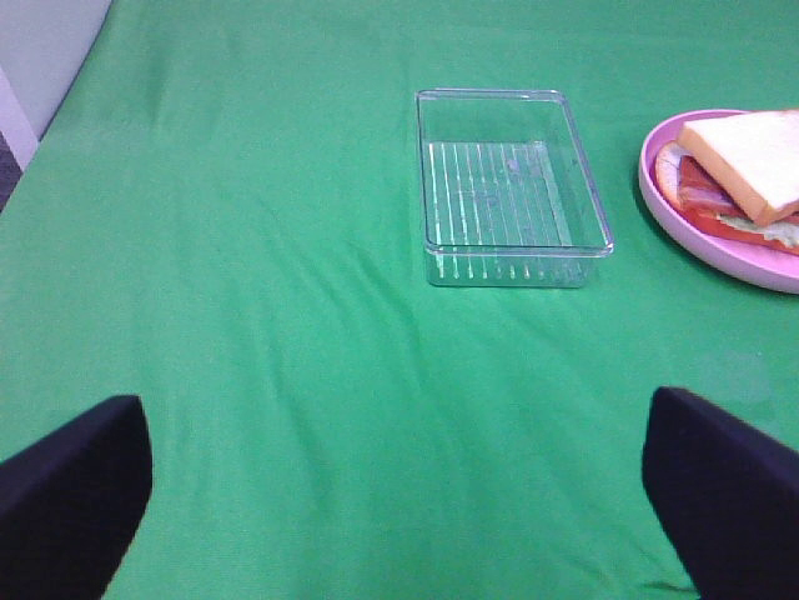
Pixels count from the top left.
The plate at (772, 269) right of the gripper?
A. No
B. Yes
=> B
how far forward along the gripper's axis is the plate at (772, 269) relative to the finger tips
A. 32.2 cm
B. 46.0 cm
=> A
